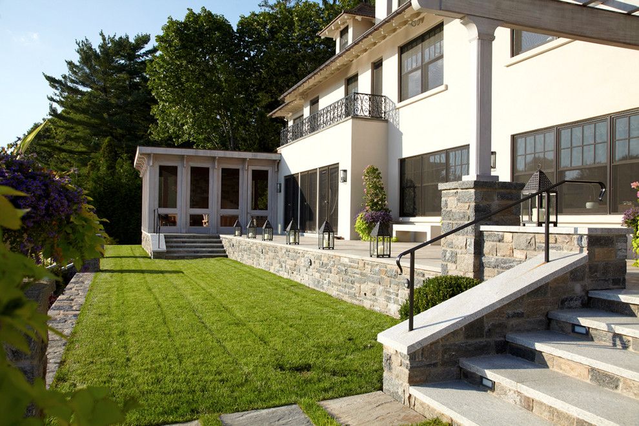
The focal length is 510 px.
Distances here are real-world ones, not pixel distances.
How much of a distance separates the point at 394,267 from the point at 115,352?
375 centimetres

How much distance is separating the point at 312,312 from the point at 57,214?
475 centimetres

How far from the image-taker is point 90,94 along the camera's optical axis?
115 ft

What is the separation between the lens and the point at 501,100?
32.7 ft

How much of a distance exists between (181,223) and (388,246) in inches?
499

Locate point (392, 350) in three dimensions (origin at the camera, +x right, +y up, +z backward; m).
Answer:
(0.60, -1.13, -4.18)

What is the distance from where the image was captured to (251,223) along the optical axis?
15.8m

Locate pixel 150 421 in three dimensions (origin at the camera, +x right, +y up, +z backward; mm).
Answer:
(-1200, -1484, -3598)

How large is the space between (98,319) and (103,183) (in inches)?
806

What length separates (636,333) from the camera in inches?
147

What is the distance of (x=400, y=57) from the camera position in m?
13.4

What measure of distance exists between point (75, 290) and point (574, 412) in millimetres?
8775

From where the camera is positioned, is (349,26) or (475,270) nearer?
(475,270)

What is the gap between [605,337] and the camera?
398 cm

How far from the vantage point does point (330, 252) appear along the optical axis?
362 inches

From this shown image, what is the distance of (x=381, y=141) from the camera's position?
46.0ft

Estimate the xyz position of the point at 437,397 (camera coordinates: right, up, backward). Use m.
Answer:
(0.87, -1.36, -3.71)

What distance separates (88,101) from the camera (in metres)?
34.2

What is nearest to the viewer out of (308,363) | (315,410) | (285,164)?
(315,410)

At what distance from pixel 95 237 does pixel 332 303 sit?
5335 mm

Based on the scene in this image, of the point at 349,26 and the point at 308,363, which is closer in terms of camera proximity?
the point at 308,363

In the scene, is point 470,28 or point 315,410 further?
point 470,28

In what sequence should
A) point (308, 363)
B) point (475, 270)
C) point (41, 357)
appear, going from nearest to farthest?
point (41, 357)
point (308, 363)
point (475, 270)
